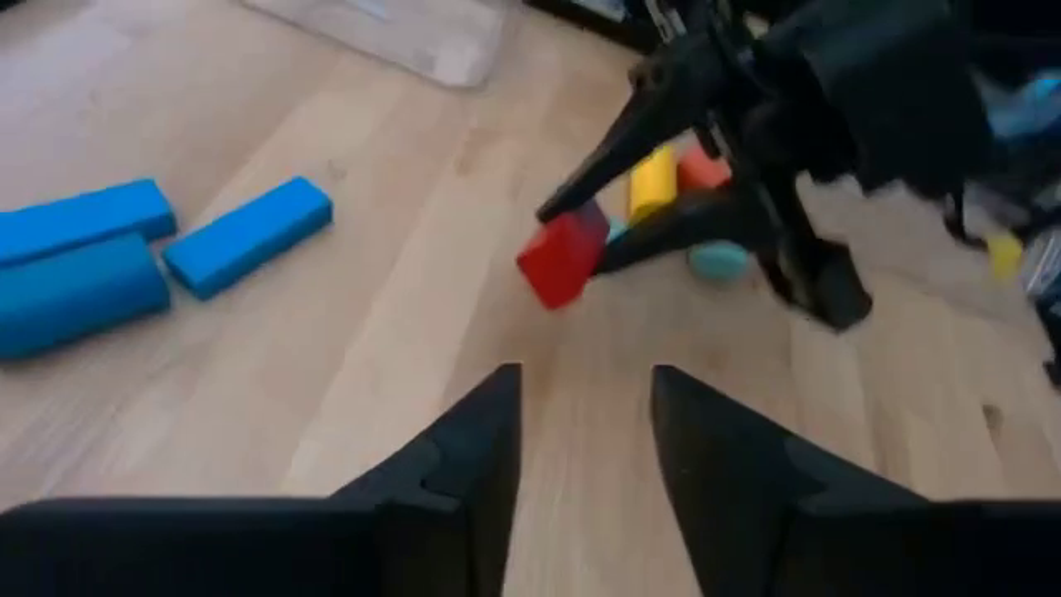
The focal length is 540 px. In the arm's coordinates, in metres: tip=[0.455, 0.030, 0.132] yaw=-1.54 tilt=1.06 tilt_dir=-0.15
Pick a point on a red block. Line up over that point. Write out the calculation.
Red block: pixel (561, 259)
Where the gripper would land: (456, 556)
Error right in the image ≈ 0.016 m
Error up in the image ≈ 0.088 m
Image right, in the arm's axes = (cos(yaw), sin(yaw)) = (cos(-1.54), sin(-1.54)) = (0.031, -1.000)
Image up, in the arm's axes = (-sin(yaw), cos(yaw)) = (1.000, 0.031)
Move = error right × image right + error up × image up = 0.016 × (0.031, -1.000) + 0.088 × (1.000, 0.031) = (0.088, -0.013) m
Goal = tip + move = (0.455, 0.030) + (0.088, -0.013) = (0.543, 0.017) m
Distance to move = √(0.088² + (-0.013)²) = 0.089 m
Lined up before moving (within 0.02 m)? 0.089 ≥ 0.02, so no
